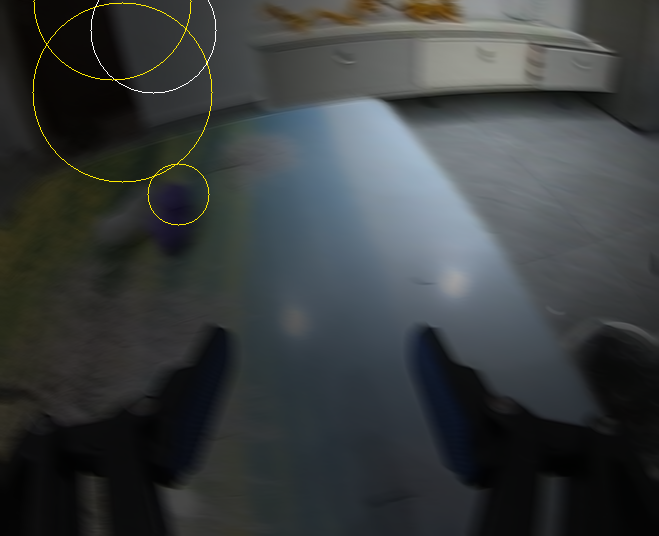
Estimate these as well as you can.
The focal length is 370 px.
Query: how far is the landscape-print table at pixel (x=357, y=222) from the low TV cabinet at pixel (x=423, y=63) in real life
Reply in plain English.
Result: The Euclidean distance from the low TV cabinet at pixel (x=423, y=63) to the landscape-print table at pixel (x=357, y=222) measures 129.7cm.
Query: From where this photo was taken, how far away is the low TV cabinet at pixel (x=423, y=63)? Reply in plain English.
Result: From where the picture was taken, the low TV cabinet at pixel (x=423, y=63) is about 127.9cm away.
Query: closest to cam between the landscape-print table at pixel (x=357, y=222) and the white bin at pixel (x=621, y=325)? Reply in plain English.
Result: Between the white bin at pixel (x=621, y=325) and the landscape-print table at pixel (x=357, y=222), the nearer to the camera turns out to be the landscape-print table.
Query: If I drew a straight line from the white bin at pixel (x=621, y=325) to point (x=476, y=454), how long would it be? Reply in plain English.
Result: The distance from the white bin at pixel (x=621, y=325) to point (x=476, y=454) is 50.2cm.
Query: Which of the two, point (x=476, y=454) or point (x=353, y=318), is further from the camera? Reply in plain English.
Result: Of point (x=476, y=454) and point (x=353, y=318), the one with the larger depth is point (x=353, y=318).
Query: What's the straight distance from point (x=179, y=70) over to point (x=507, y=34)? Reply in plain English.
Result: Point (x=179, y=70) and point (x=507, y=34) sit about 146.8cm from each other.
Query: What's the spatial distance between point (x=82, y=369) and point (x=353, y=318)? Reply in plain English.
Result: Between point (x=82, y=369) and point (x=353, y=318), the distance is 20.1cm.
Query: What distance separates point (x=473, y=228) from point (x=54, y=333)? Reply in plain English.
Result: As the crow flies, point (x=473, y=228) to point (x=54, y=333) is 36.0cm.
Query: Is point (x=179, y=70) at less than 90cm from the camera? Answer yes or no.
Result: No
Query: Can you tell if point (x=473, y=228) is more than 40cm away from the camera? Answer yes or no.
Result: No
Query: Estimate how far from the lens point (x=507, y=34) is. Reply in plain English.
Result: Point (x=507, y=34) has a depth from the camera of 121.4cm.
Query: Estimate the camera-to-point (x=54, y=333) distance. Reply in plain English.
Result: The camera is separated from point (x=54, y=333) by 24.1cm.
